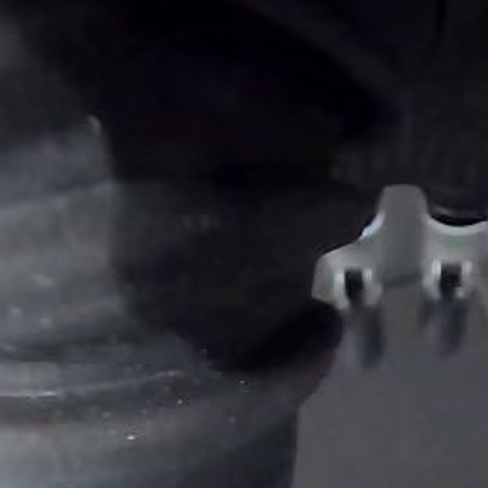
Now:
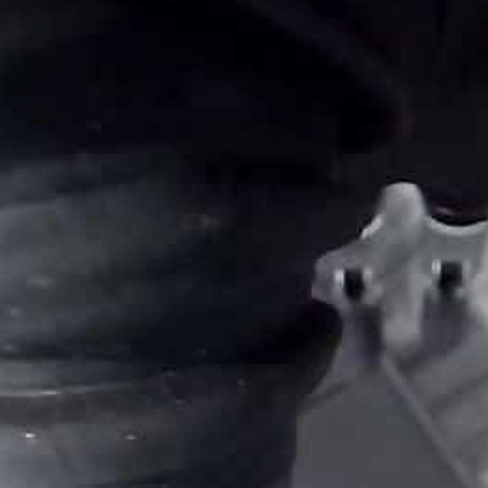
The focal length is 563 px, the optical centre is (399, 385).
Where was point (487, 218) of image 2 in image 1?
on the gripper
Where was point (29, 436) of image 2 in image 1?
on the gripper
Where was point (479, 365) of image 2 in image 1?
out of view
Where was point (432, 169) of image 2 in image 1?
on the gripper
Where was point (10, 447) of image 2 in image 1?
on the gripper
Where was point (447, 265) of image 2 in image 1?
on the gripper
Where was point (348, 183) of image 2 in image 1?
on the gripper
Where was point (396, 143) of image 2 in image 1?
on the gripper
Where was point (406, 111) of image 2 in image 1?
on the gripper
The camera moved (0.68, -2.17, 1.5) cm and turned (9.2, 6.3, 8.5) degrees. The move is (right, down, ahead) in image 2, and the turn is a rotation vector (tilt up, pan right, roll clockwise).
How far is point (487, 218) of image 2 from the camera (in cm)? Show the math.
Same point in image 1: it moves with the camera, so can't triangulate
Depth ≈ 13.2 cm
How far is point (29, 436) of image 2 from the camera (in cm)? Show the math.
Same point in image 1: it moves with the camera, so can't triangulate
Depth ≈ 4.7 cm
